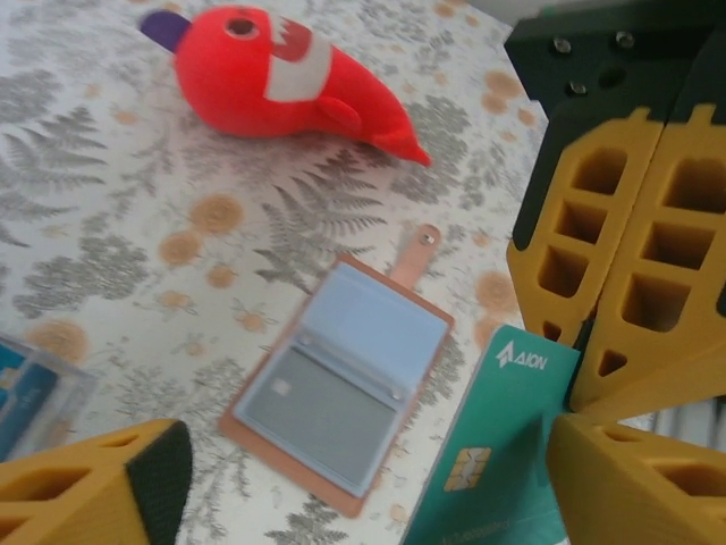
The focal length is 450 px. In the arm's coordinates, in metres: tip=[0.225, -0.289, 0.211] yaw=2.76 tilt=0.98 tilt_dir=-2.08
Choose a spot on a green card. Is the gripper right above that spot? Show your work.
Green card: pixel (499, 455)
Spot straight below the gripper: (306, 498)
Error right in the image ≈ 0.024 m
Error up in the image ≈ -0.004 m
Image right, in the arm's axes = (cos(yaw), sin(yaw)) = (cos(2.76), sin(2.76)) = (-0.928, 0.372)
Image up, in the arm's axes = (-sin(yaw), cos(yaw)) = (-0.372, -0.928)
Move = error right * image right + error up * image up = 0.024 * (-0.928, 0.372) + (-0.004) * (-0.372, -0.928) = (-0.021, 0.013) m
New position = tip + move = (0.225, -0.289) + (-0.021, 0.013) = (0.204, -0.276) m
Distance to move = sqrt((-0.021)^2 + 0.013^2) = 0.025 m
Lined up (within 0.02 m)? 0.025 >= 0.02, so no
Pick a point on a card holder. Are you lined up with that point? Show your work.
Card holder: pixel (342, 387)
Spot straight below the gripper: (306, 498)
Error right in the image ≈ 0.019 m
Error up in the image ≈ 0.068 m
Image right, in the arm's axes = (cos(yaw), sin(yaw)) = (cos(2.76), sin(2.76)) = (-0.928, 0.372)
Image up, in the arm's axes = (-sin(yaw), cos(yaw)) = (-0.372, -0.928)
Move = error right * image right + error up * image up = 0.019 * (-0.928, 0.372) + 0.068 * (-0.372, -0.928) = (-0.043, -0.056) m
New position = tip + move = (0.225, -0.289) + (-0.043, -0.056) = (0.182, -0.345) m
Distance to move = sqrt((-0.043)^2 + (-0.056)^2) = 0.071 m
Lined up (within 0.02 m)? 0.071 >= 0.02, so no
